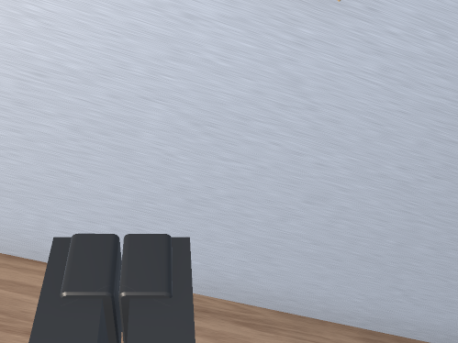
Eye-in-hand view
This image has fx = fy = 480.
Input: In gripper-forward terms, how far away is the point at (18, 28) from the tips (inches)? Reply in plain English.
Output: Along the tool axis, the point at (18, 28) sits beyond the tool tip by 6.9 inches.
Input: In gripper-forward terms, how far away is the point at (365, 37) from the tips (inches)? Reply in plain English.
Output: Along the tool axis, the point at (365, 37) sits beyond the tool tip by 6.8 inches.
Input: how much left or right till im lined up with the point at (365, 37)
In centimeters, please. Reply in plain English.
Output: Measured sideways from the fingers, the position of the point at (365, 37) is 11.7 centimeters to the right.
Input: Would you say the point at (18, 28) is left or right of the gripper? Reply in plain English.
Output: Relative to the end effector, the point at (18, 28) falls on the left.
